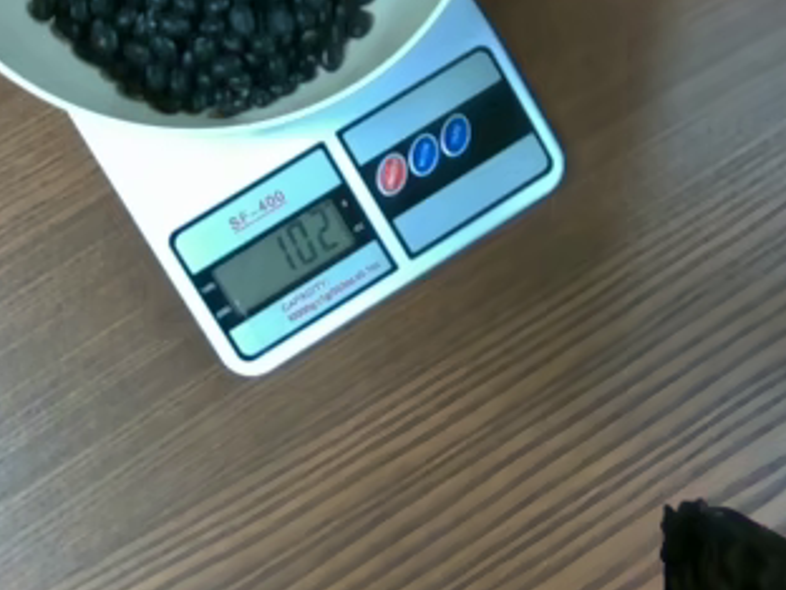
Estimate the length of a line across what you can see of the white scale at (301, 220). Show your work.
Physical size ≈ 15.2 cm
Edge pixels: (156, 256), (500, 45)
Apparent size = √((500 − 156)² + (256 − 45)²) = 404 px
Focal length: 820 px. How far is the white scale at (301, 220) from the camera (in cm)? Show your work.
Depth = focal length × physical size / apparent size = 820 × 15.2 / 404 = 30.9 cm
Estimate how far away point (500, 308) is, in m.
0.328
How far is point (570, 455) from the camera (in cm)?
32.6
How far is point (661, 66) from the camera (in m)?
0.340
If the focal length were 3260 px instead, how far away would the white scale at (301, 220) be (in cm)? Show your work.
Depth = focal length × physical size / apparent size = 3260 × 15.2 / 404 = 122.7 cm
